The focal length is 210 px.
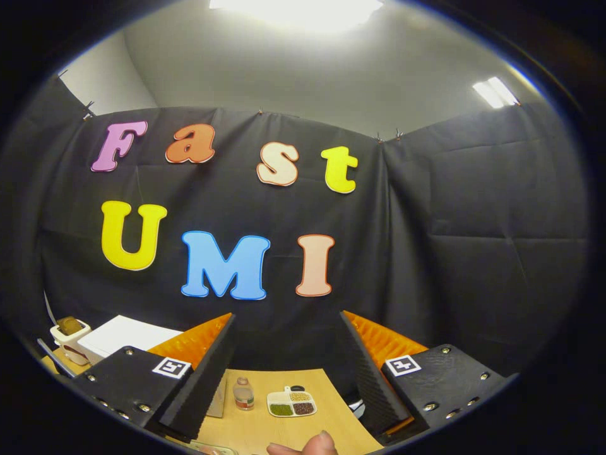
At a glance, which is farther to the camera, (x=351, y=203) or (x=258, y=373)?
(x=351, y=203)

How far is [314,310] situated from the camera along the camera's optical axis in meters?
0.74

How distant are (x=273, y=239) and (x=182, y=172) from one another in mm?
445

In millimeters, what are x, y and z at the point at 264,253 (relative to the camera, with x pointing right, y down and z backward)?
(-137, 103, -699)

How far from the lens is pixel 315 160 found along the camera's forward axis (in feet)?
2.75

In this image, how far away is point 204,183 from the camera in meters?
0.65

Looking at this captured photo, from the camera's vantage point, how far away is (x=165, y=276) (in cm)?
56.4

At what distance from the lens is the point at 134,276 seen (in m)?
0.52

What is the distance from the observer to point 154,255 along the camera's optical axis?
0.56 meters

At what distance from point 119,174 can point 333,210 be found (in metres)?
0.91

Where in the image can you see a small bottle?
(243, 394)

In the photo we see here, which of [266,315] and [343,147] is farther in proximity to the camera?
[343,147]

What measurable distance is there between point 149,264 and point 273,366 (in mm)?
675

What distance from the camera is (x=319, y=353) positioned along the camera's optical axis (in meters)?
0.73

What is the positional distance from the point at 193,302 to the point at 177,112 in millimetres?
895

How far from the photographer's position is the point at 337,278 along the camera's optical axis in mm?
794

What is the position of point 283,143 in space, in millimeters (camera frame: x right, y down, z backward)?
(-78, -406, -791)
